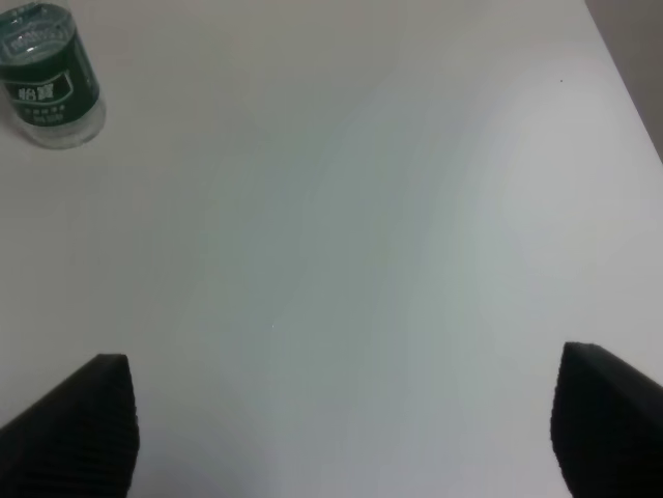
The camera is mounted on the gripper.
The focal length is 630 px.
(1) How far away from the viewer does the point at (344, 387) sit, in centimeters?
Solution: Roughly 30.6 cm.
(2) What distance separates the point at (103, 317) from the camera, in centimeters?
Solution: Its depth is about 31.8 cm.
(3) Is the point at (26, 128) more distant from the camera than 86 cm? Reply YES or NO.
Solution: NO.
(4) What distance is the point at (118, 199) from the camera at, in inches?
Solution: The depth is 14.3 in.
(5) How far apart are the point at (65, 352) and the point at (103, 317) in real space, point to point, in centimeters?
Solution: About 2.3 cm.
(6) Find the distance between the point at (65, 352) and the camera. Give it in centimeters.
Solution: Approximately 30.6 cm.
